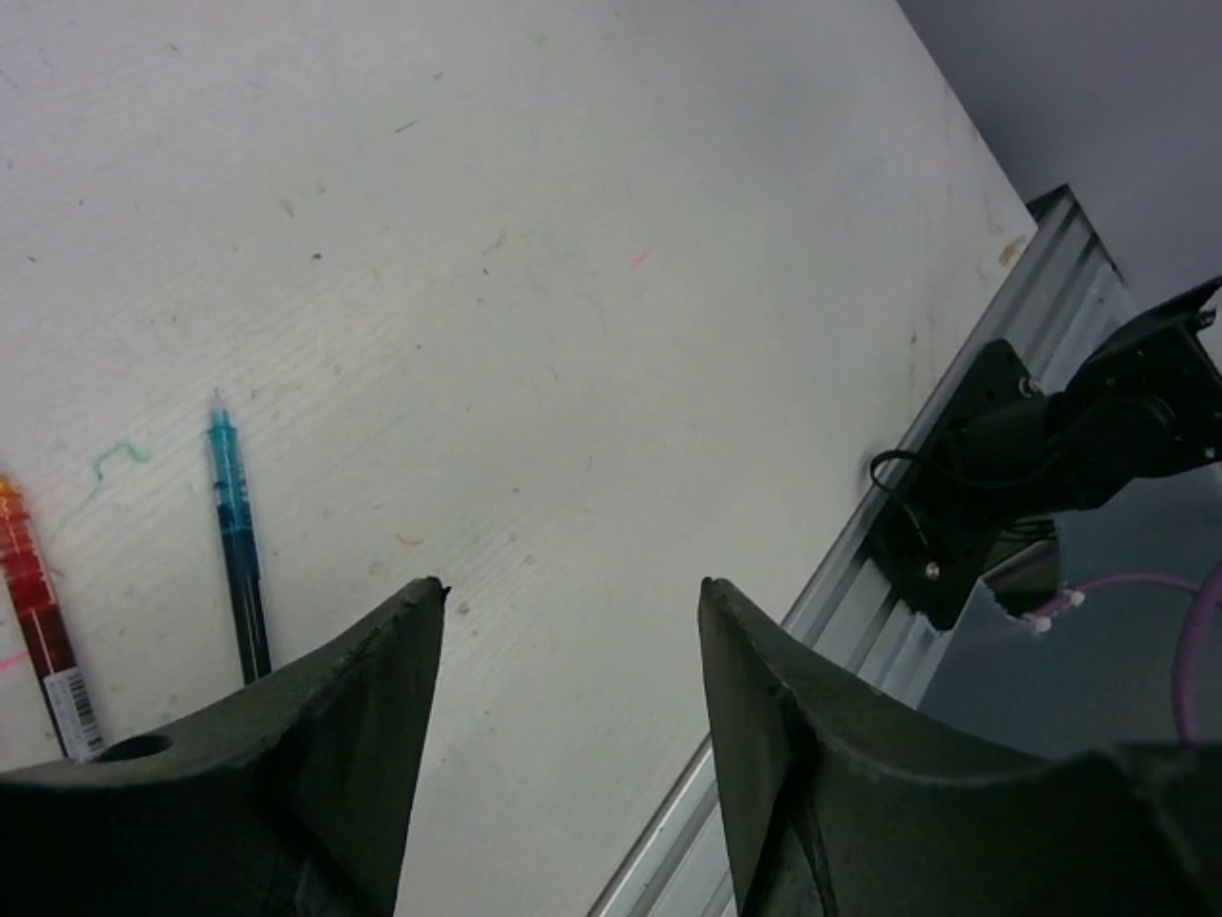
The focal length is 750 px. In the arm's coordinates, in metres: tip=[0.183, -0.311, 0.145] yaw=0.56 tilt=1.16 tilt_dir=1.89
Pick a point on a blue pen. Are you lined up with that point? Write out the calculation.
Blue pen: pixel (226, 457)
Spot straight below the gripper: (409, 616)
Error right in the image ~ -0.065 m
Error up in the image ~ 0.048 m
Image right, in the arm's axes = (cos(yaw), sin(yaw)) = (cos(0.56), sin(0.56)) = (0.847, 0.531)
Image up, in the arm's axes = (-sin(yaw), cos(yaw)) = (-0.531, 0.847)
Move = error right * image right + error up * image up = -0.065 * (0.847, 0.531) + 0.048 * (-0.531, 0.847) = (-0.081, 0.006) m
Goal = tip + move = (0.183, -0.311) + (-0.081, 0.006) = (0.102, -0.305) m
Distance to move = sqrt((-0.081)**2 + 0.006**2) = 0.081 m
Lined up (within 0.02 m)? 0.081 >= 0.02, so no
